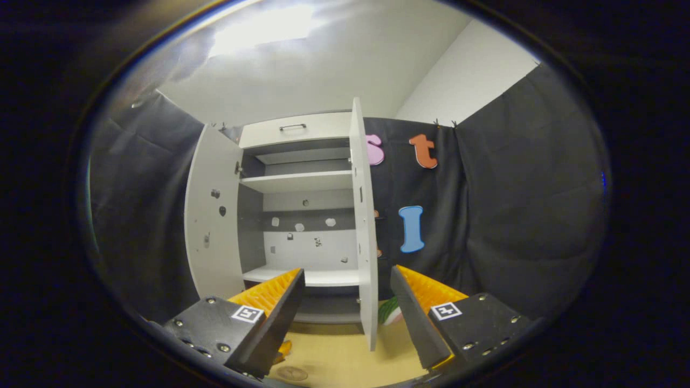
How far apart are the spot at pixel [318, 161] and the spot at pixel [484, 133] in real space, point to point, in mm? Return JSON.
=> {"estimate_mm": 1099}
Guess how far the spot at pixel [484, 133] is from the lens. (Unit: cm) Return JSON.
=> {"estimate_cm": 79.0}
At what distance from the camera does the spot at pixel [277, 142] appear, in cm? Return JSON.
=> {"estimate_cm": 62.9}
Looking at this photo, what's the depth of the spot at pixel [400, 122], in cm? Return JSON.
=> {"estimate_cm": 108.3}
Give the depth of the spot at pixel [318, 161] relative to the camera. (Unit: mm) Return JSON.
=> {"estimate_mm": 916}
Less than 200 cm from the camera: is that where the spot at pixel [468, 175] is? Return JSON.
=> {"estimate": true}
